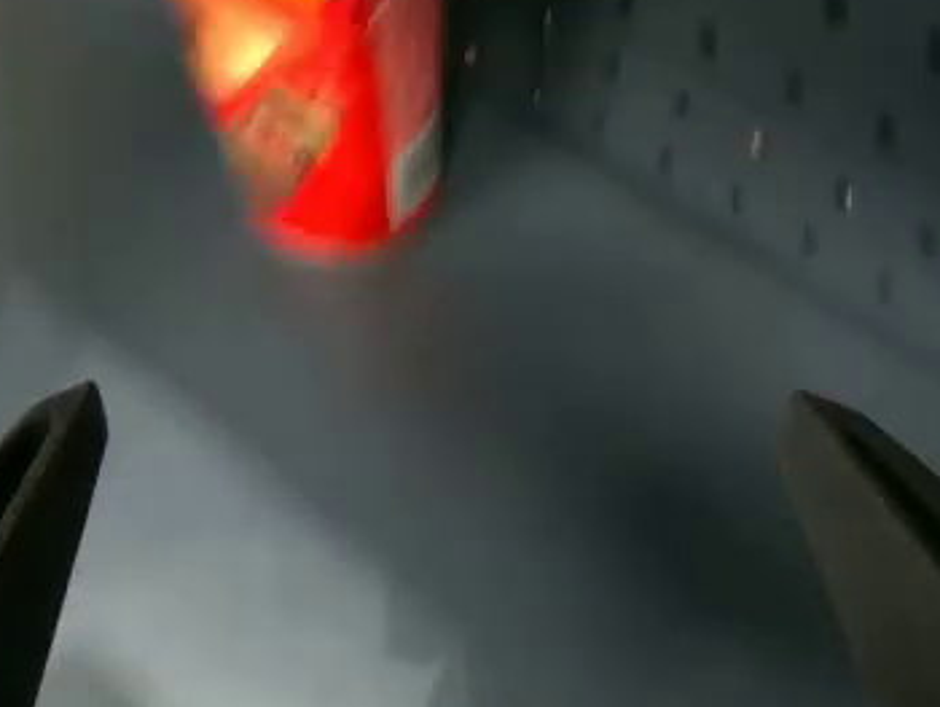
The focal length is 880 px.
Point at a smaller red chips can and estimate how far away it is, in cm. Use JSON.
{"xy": [323, 95], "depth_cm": 22.8}
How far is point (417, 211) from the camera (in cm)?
29.7
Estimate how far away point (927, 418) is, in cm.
27.6
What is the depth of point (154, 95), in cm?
34.2
